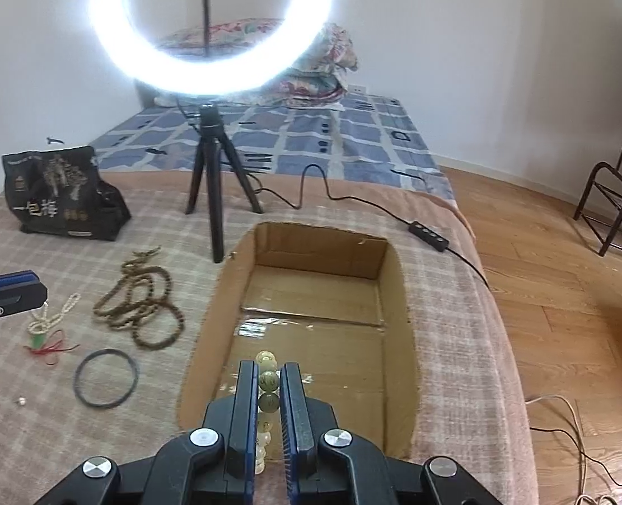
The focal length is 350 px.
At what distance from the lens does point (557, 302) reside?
36.73 inches

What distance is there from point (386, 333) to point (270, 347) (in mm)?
120

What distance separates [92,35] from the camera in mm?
743

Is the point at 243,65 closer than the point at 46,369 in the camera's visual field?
No

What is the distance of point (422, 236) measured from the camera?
512mm

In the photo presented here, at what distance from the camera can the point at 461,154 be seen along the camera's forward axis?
1.645m

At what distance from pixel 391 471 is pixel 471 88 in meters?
1.798

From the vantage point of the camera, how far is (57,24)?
582 millimetres

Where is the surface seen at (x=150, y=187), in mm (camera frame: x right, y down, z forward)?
(-293, -126, 584)

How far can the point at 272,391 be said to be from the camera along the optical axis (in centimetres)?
11.5

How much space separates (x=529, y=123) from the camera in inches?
57.41

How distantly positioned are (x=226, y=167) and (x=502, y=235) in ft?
3.511

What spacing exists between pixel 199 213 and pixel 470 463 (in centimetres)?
49.5

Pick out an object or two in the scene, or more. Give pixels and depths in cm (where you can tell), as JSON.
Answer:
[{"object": "small white bead", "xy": [22, 401], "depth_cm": 22.9}, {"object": "box", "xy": [305, 317], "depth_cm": 36.1}, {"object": "dark bangle", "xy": [107, 377]}, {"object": "pale green bead bracelet", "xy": [267, 395]}]

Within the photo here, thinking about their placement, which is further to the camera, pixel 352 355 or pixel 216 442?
pixel 352 355

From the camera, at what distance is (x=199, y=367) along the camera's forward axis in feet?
0.821

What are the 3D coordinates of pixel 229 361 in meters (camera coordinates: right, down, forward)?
(-0.077, 0.105, 0.313)

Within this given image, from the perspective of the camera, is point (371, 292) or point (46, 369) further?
point (371, 292)
